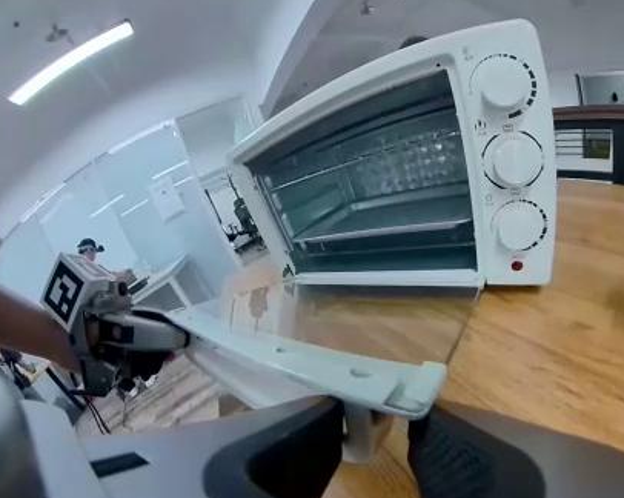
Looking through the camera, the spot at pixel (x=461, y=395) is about 5.4in away.
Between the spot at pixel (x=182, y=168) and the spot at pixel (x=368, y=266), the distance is 131.7in.
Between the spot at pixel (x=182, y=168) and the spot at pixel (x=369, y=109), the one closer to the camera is the spot at pixel (x=369, y=109).
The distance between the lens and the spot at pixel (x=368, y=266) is 13.8in.
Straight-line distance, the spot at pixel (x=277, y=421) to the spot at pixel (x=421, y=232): 11.8in.
